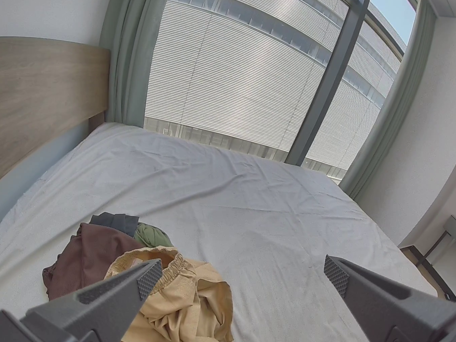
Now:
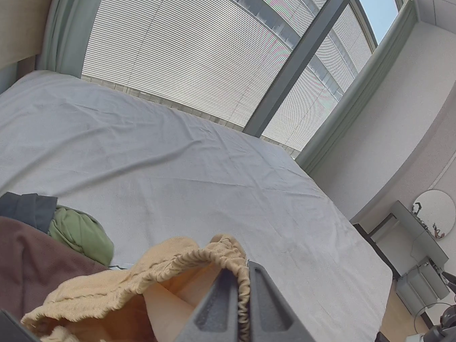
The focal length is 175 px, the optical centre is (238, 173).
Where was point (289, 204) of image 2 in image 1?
[323, 226]
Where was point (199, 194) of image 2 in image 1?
[239, 218]
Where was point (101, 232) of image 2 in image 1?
[167, 239]
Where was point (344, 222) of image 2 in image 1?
[386, 243]
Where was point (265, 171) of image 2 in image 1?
[303, 197]
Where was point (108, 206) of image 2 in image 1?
[171, 225]
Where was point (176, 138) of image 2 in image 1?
[222, 174]
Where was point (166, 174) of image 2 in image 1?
[214, 203]
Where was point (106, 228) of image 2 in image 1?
[170, 238]
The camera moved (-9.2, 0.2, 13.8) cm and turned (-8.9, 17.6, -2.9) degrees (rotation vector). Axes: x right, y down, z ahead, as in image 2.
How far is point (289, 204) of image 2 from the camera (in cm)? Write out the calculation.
In image 1: (323, 226)
Lens distortion: too large to triangulate
Depth ≈ 80.8 cm
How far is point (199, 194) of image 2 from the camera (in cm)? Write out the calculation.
In image 1: (239, 218)
Lens distortion: small
With the camera's turn undone = (239, 218) rotated by (8.9, -17.6, 2.9) degrees = (183, 190)
Parallax in x = 183 - 199 = -16 px
Pixels from centre = 183 - 238 = -55 px
Depth = (focal length × move right - pixels from centre × move ahead) / parallax = (175 × (-9.2) - (-55) × 13.8) / (-16) = (-1610 - (-759)) / (-16) = -851 / (-16) = 53.2 cm
